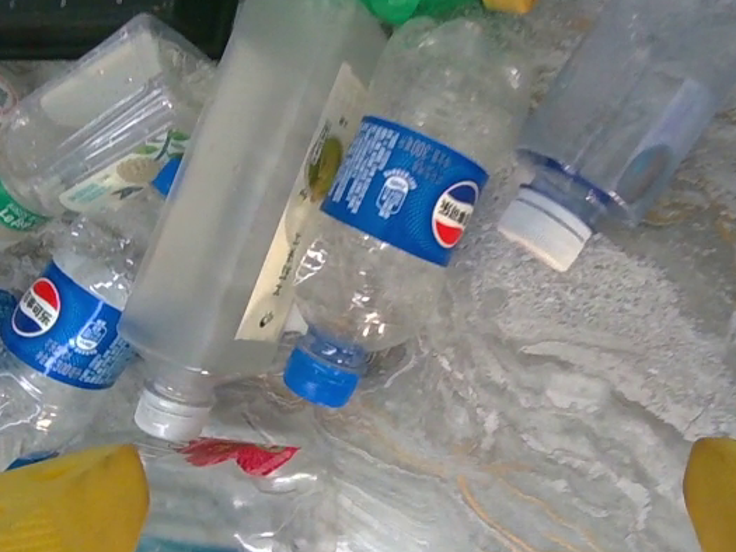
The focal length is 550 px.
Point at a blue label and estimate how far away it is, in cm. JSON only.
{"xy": [407, 191], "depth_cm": 19.7}
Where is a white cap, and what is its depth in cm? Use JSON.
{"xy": [536, 223], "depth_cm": 19.5}
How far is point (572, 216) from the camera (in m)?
0.193
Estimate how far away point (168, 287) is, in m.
0.226
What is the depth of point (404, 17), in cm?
23.7
